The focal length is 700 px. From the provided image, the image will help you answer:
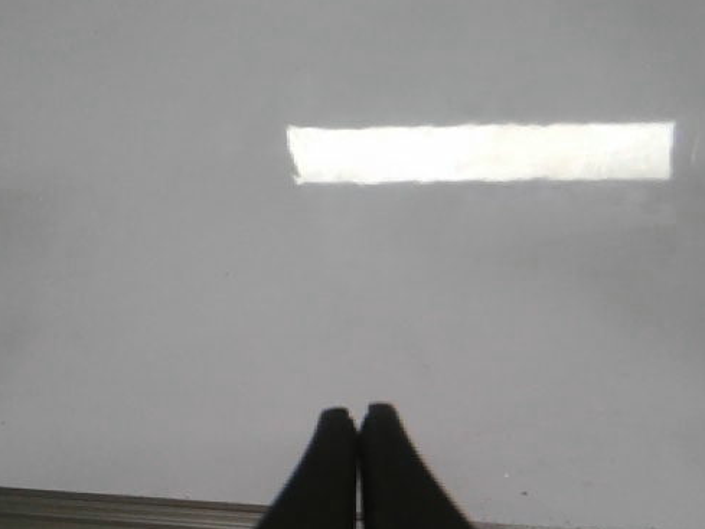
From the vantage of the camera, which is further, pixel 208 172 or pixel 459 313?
pixel 208 172

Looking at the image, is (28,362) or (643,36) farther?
(643,36)

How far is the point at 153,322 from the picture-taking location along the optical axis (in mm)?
296

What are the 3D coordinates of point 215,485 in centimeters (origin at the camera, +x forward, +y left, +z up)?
(27.1, 5.2, -8.4)

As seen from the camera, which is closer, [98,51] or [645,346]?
[645,346]

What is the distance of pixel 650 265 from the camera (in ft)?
0.931

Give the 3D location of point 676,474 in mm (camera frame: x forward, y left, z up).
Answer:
(257, -118, -76)

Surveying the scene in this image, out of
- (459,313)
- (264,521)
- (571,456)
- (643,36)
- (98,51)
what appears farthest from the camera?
(98,51)

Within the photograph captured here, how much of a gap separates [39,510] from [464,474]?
0.530ft

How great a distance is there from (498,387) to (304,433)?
0.253ft

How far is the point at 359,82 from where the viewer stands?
32.5cm

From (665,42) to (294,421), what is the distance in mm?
231

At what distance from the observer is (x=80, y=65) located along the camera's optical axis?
1.125 ft

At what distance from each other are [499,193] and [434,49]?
0.078 meters

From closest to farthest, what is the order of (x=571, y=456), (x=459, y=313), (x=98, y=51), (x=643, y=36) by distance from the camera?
(x=571, y=456) → (x=459, y=313) → (x=643, y=36) → (x=98, y=51)

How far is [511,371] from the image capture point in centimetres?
27.5

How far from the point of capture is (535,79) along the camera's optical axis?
0.316 meters

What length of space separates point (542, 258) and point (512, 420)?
6.7 centimetres

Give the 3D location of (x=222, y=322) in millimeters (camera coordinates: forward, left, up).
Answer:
(293, 54, -24)

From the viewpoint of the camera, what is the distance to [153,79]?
1.103ft

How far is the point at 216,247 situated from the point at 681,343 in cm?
19.2

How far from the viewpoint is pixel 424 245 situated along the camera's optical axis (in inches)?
11.65

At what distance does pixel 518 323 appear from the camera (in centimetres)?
28.1
